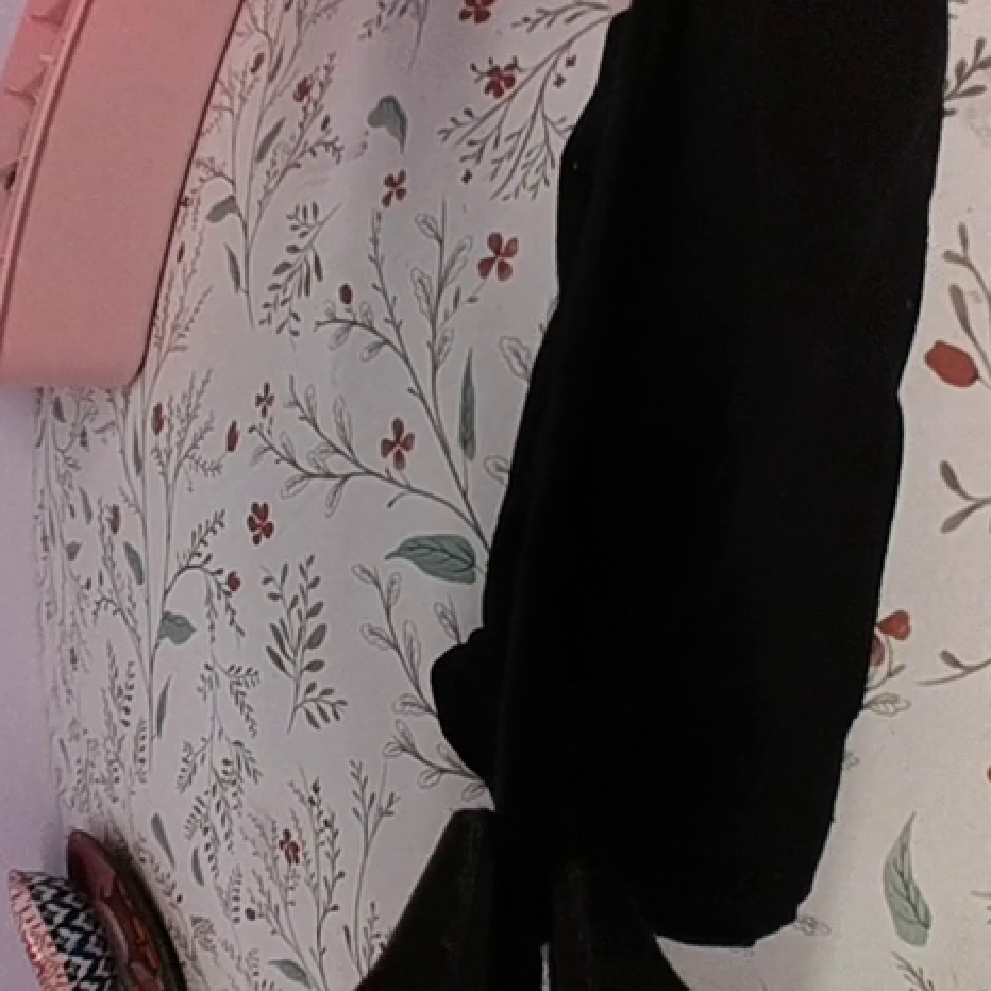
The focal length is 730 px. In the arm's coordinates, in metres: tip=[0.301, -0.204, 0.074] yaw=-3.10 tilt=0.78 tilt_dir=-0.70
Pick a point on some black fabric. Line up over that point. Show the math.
Black fabric: at (649, 698)
Where the gripper would land: (701, 725)
Offset right in the picture ≈ -0.012 m
Offset up in the picture ≈ 0.004 m
Picture right, in the arm's axes = (cos(yaw), sin(yaw)) = (cos(-3.10), sin(-3.10)) = (-0.999, -0.042)
Picture up, in the arm's axes = (-sin(yaw), cos(yaw)) = (0.042, -0.999)
Move = offset right × picture right + offset up × picture up = -0.012 × (-0.999, -0.042) + 0.004 × (0.042, -0.999) = (0.012, -0.003) m
New position = tip + move = (0.301, -0.204) + (0.012, -0.003) = (0.313, -0.207) m
Length of the move = √(0.012² + (-0.003)²) = 0.012 m
Lined up already (within 0.02 m)? 0.012 < 0.02, so yes
